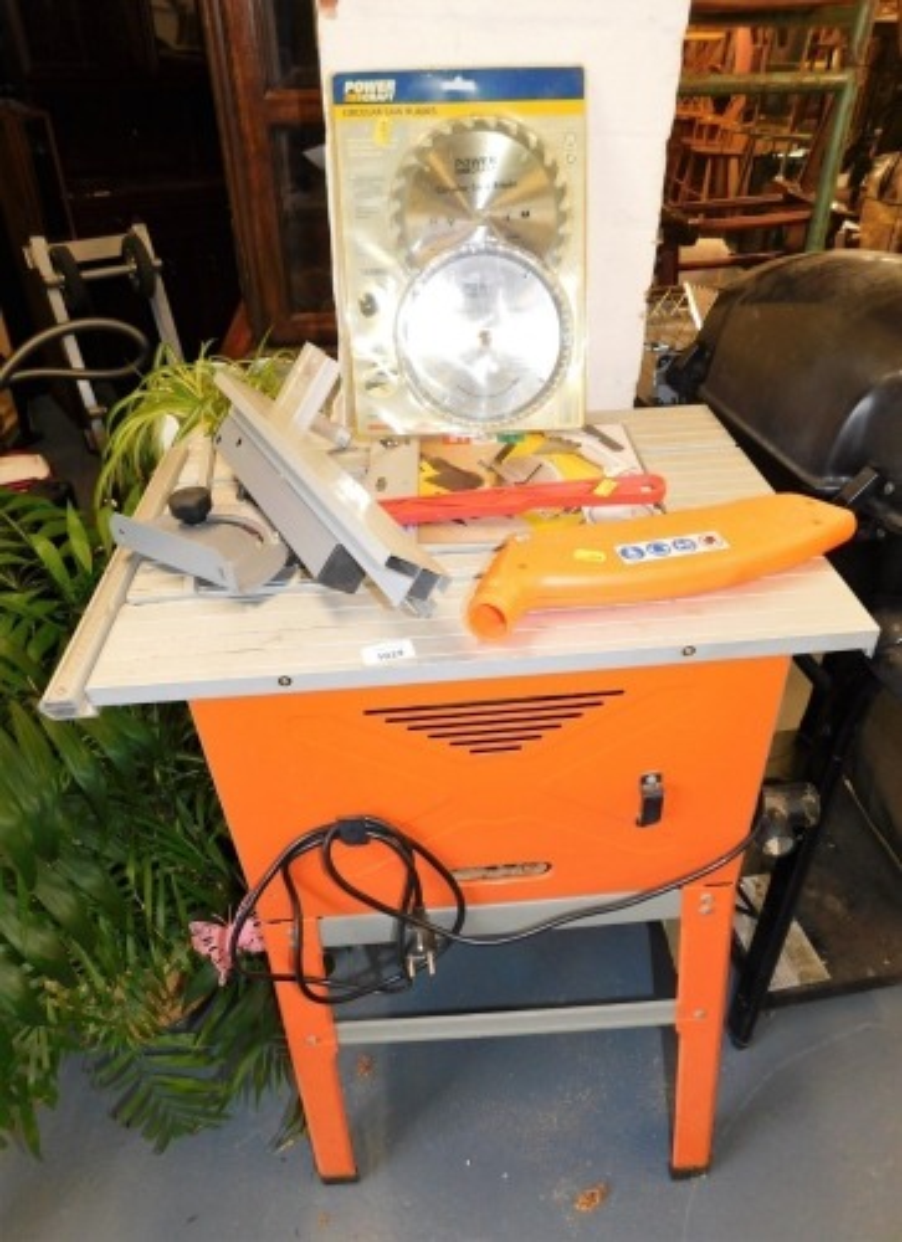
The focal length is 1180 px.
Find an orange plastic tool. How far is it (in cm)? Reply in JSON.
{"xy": [652, 557], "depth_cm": 93.2}
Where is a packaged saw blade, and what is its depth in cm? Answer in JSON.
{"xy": [460, 249], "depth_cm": 109.7}
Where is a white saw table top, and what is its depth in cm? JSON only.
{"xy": [438, 644], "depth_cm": 91.7}
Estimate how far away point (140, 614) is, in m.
0.963
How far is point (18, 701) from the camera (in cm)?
119.4
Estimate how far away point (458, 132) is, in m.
1.079
